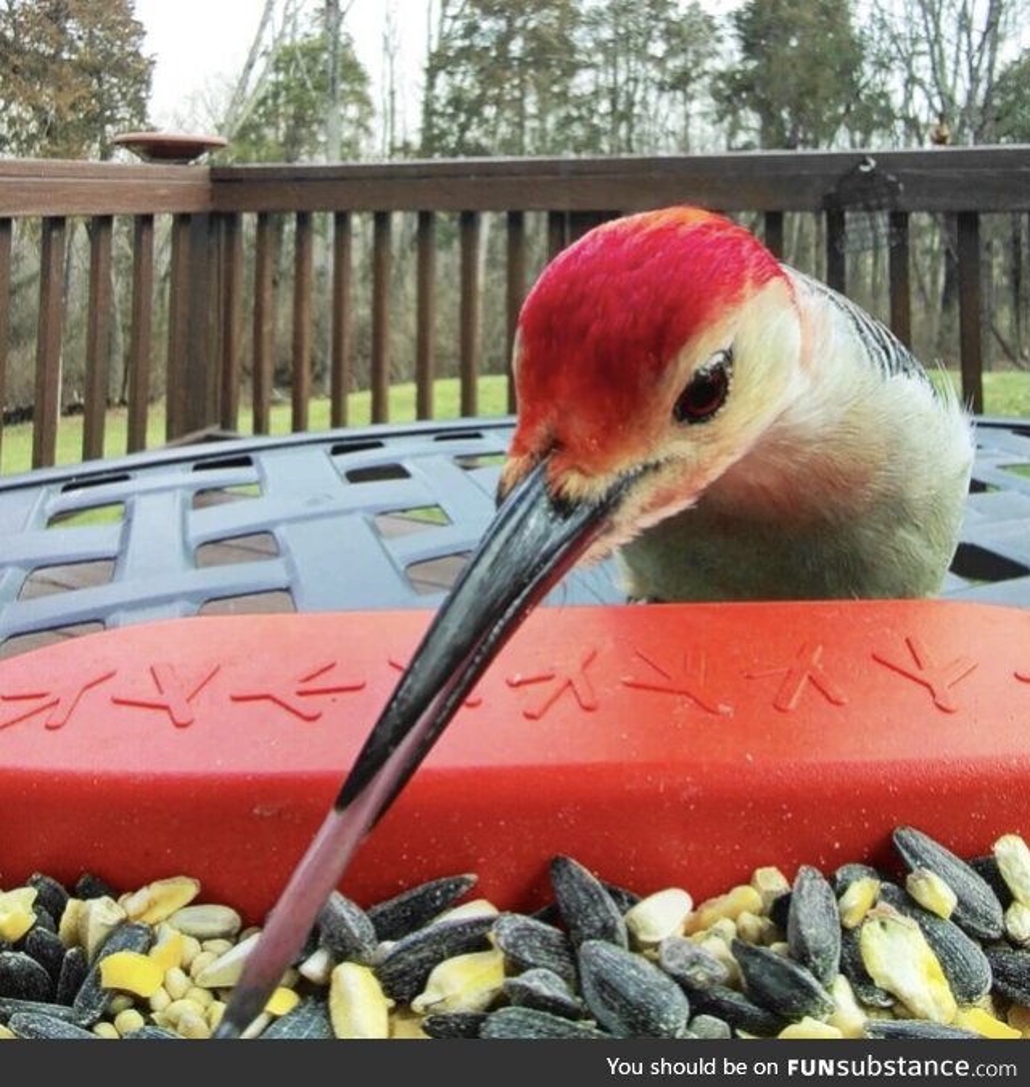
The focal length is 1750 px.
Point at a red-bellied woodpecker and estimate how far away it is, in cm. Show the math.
Position in the image: (671, 479)
Edges: (221, 1033), (858, 311)
Size in the image = sqrt((858 - 221)**2 + (1033 - 311)**2) = 963 px
Physical size ~ 9.2 cm
Depth = focal length * physical size / size in the image = 1750 * 9.2 / 963 = 16.7 cm
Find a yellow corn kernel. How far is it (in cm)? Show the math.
Position in the image: (906, 965)
Edges: (868, 915), (948, 1021)
Size in the image = sqrt((948 - 868)**2 + (1021 - 915)**2) = 133 px
Physical size ~ 1.2 cm
Depth = focal length * physical size / size in the image = 1750 * 1.2 / 133 = 15.8 cm
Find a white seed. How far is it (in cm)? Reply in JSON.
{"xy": [462, 984], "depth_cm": 15.4}
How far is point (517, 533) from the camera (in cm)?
15.6
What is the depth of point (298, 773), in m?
0.161
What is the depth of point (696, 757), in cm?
16.3
